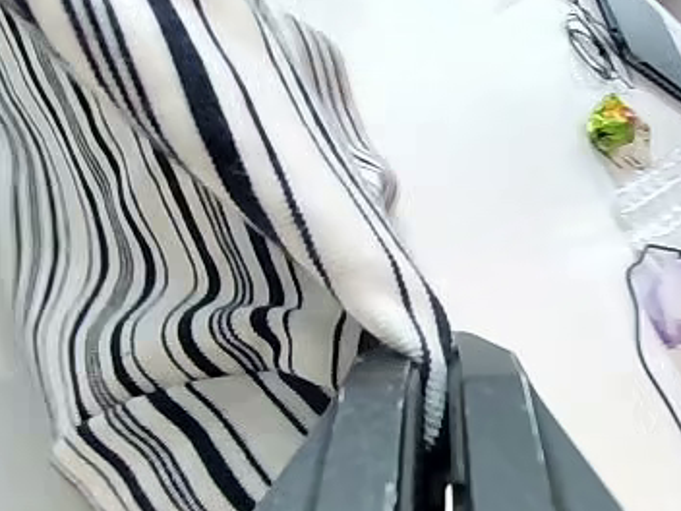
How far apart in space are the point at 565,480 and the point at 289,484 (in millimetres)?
30

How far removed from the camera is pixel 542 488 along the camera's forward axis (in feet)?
0.193

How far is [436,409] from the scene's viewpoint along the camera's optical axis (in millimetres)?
78

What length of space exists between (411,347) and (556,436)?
2.5 cm

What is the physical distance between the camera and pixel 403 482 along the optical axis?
63 mm

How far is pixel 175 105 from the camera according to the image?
9.5 centimetres

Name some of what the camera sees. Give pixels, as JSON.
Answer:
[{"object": "fabric", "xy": [175, 202]}]

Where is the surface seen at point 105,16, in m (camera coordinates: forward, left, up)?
(0.101, 0.035, 0.036)

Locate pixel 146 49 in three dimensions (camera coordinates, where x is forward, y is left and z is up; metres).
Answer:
(0.099, 0.028, 0.031)

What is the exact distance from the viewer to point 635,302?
22.05 inches

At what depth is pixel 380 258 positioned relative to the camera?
0.283ft

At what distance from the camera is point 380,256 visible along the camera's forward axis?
86 mm

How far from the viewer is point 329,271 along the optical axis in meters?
0.087
